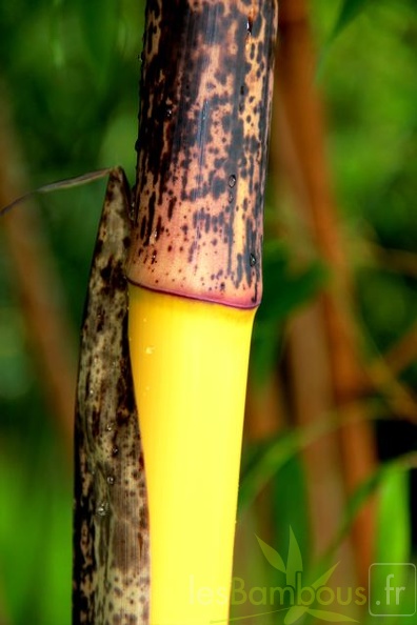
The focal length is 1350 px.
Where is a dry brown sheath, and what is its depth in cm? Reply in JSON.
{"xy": [107, 441], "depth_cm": 46.6}
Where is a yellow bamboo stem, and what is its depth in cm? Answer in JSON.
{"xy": [190, 447], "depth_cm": 46.5}
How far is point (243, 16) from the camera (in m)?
0.46
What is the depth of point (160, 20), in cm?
45.8
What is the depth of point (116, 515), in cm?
46.7
